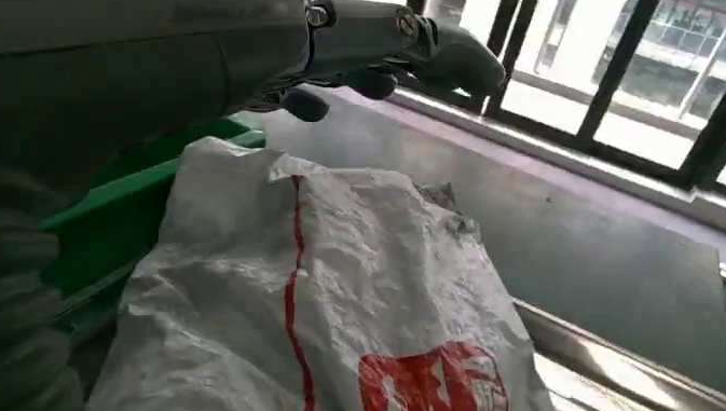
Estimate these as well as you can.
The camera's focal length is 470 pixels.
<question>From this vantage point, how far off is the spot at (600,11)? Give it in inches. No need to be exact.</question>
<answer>In camera coordinates, the spot at (600,11) has a depth of 36 inches.</answer>
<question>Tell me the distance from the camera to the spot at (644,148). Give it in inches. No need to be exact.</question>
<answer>The spot at (644,148) is at a depth of 39 inches.</answer>
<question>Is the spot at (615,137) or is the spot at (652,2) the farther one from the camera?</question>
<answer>Between the spot at (615,137) and the spot at (652,2), the greater distance from the camera belongs to the spot at (615,137).</answer>
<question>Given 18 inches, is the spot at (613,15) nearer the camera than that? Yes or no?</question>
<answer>No</answer>
